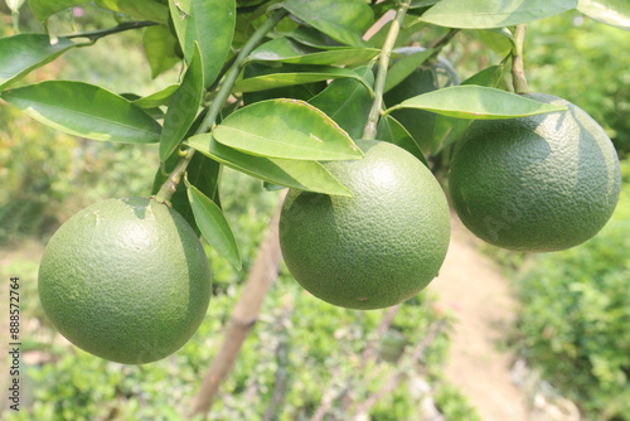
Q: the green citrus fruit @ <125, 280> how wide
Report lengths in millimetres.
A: 82 mm
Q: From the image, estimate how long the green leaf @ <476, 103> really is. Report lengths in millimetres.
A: 87 mm
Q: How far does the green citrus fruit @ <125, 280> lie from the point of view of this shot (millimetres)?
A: 344 mm
